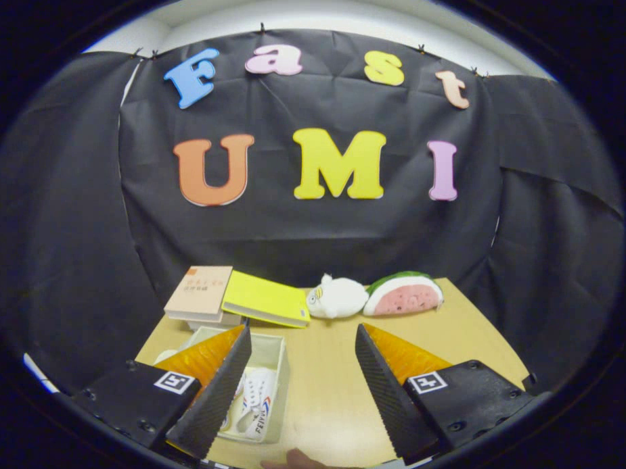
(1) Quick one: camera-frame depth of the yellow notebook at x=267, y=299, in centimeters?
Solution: About 60.1 cm
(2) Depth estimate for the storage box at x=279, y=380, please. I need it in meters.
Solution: About 0.288 m
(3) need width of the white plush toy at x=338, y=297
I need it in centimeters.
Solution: About 17.5 cm
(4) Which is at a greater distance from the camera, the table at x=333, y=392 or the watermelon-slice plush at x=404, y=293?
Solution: The watermelon-slice plush
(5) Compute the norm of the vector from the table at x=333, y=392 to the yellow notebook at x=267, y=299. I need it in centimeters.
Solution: About 34.8 cm
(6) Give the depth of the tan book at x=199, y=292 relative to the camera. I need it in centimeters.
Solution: About 54.9 cm
